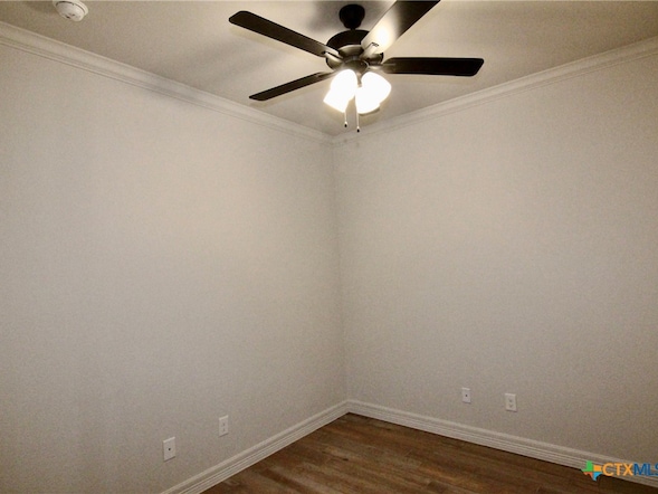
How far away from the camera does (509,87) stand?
277 cm

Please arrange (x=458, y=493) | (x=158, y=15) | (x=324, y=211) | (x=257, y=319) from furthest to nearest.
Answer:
(x=324, y=211)
(x=257, y=319)
(x=458, y=493)
(x=158, y=15)

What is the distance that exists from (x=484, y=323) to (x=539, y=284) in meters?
0.48

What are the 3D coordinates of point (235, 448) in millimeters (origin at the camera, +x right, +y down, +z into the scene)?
(-652, 1400, 2666)

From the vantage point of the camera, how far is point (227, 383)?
266cm

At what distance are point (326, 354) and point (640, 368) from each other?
7.27 ft

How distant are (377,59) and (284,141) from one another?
1.62 metres

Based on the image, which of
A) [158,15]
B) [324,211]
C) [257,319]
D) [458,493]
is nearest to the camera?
[158,15]

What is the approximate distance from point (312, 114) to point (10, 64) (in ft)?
6.38

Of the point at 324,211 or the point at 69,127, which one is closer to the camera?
the point at 69,127

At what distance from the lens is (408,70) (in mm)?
1858

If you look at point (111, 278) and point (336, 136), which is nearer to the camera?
point (111, 278)

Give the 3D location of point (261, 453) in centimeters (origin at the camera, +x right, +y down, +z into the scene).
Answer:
(-49, 151, 282)

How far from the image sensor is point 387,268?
3409 mm

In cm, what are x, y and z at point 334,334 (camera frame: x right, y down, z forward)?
(5, 82, 359)

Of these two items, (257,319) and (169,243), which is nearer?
(169,243)

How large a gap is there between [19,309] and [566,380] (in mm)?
3181

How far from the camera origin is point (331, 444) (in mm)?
2987

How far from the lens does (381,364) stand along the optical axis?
11.3 ft

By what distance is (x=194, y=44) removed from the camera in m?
2.08

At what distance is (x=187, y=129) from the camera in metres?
2.57

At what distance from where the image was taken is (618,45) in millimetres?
2340

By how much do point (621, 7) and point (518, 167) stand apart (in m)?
1.03
